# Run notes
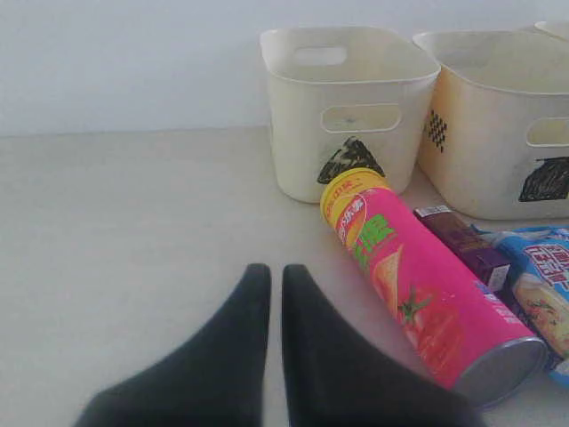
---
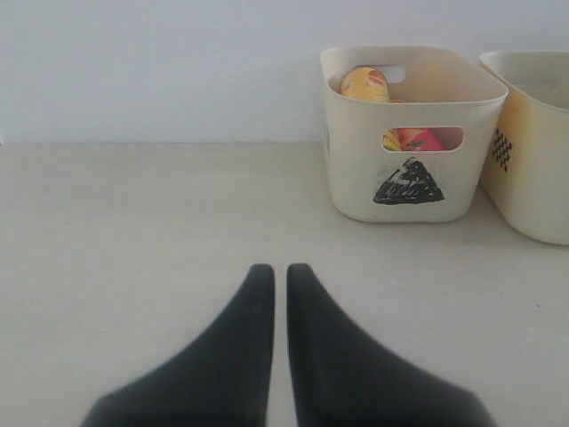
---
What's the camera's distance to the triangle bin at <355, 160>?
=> 45.1 cm or so.
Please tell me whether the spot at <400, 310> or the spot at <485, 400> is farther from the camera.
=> Farther: the spot at <400, 310>
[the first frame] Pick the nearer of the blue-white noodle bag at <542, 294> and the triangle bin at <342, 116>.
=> The blue-white noodle bag is closer.
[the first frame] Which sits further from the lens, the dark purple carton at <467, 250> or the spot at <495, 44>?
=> Looks like the spot at <495, 44>.
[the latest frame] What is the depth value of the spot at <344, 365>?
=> Looks like 6.6 cm.
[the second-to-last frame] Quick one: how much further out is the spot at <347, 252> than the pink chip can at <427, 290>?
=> 12.4 cm more distance.
